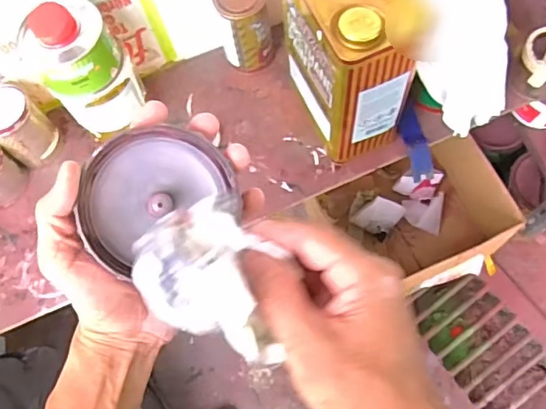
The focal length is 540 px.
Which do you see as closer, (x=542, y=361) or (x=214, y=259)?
(x=214, y=259)

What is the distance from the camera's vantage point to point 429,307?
53.92 inches

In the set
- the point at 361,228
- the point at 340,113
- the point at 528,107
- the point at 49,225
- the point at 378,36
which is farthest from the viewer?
the point at 361,228

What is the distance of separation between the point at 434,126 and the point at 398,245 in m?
0.650

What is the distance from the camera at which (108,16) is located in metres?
0.700

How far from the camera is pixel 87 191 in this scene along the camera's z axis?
354mm

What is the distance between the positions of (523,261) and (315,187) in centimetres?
80.6

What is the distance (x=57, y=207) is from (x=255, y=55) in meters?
0.489

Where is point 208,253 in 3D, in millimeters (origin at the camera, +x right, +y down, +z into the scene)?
(-33, 26, 281)

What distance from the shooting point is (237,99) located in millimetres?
801

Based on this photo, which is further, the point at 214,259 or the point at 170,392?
the point at 170,392

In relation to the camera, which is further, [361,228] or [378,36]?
[361,228]

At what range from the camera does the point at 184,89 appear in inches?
32.60

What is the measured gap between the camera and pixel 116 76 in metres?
0.674

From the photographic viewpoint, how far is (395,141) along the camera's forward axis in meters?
0.747

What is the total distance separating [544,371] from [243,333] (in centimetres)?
130.0

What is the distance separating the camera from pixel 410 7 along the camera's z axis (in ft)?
1.826

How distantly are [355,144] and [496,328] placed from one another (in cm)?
90.0

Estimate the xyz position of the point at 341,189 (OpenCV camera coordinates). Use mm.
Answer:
(175, -37, 1366)

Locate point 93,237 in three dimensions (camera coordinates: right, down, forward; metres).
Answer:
(-0.117, 0.022, 0.356)

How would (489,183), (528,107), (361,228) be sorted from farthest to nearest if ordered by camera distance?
1. (361,228)
2. (489,183)
3. (528,107)

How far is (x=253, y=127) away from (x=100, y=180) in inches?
17.21

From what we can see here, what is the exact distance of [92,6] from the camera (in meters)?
0.657
